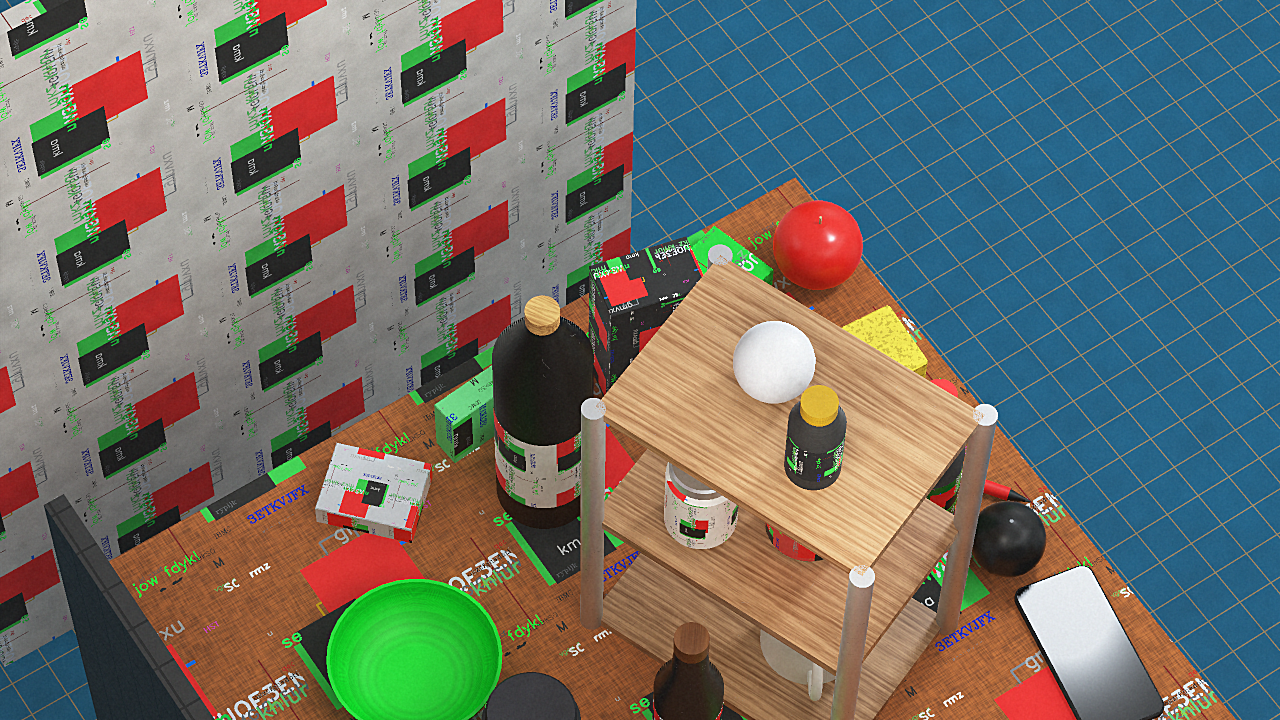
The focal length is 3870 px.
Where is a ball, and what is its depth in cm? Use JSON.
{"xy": [1009, 539], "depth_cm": 344.4}
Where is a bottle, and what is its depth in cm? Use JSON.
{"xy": [540, 414], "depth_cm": 333.5}
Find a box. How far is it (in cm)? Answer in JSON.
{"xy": [466, 417], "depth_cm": 349.4}
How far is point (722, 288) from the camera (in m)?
3.201
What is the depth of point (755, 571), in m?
3.277
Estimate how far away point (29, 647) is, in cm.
417.7
